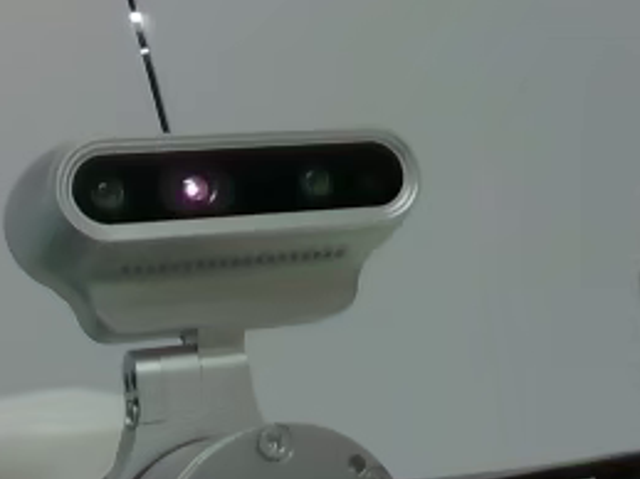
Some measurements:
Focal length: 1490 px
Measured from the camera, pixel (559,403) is 32.4 inches away.
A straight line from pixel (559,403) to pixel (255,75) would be 9.7 inches long.
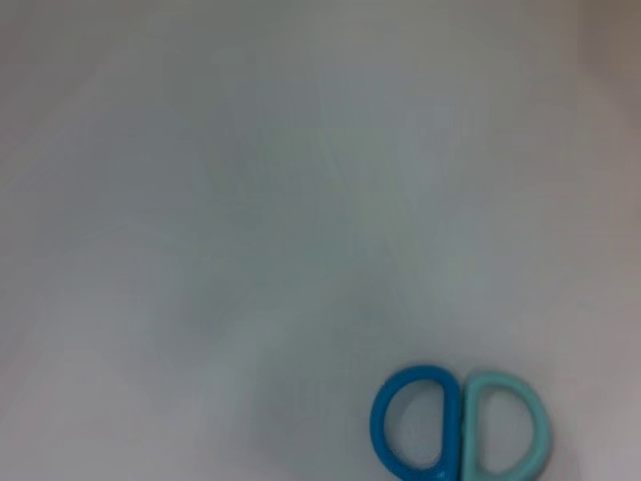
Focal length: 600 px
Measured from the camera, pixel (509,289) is 7.5 inches away.
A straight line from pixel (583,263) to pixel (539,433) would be 2.1 inches long.
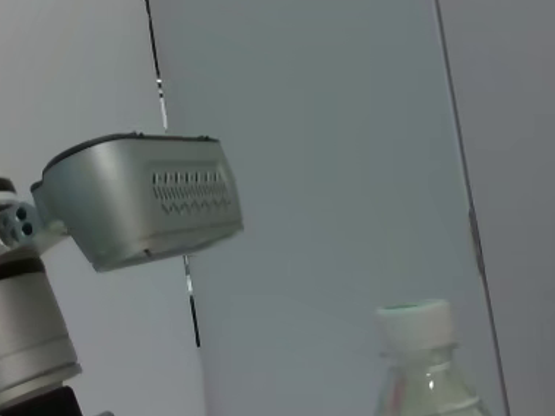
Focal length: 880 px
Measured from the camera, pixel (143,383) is 36.2 inches away.
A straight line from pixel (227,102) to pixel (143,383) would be 11.8 inches long.
